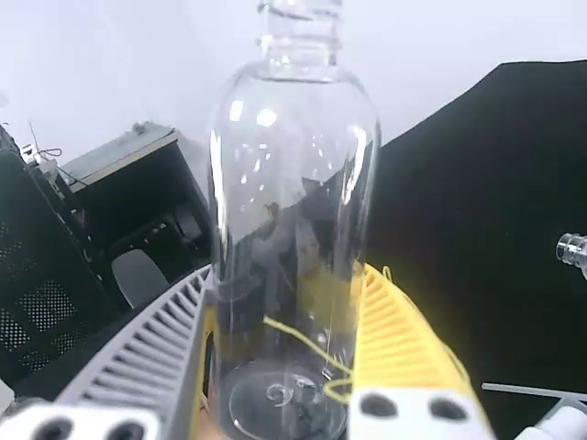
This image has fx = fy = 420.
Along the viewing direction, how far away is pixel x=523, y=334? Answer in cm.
27.4
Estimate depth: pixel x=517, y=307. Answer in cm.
29.7
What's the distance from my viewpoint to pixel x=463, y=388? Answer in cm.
8.1
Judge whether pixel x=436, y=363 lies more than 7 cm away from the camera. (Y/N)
Y
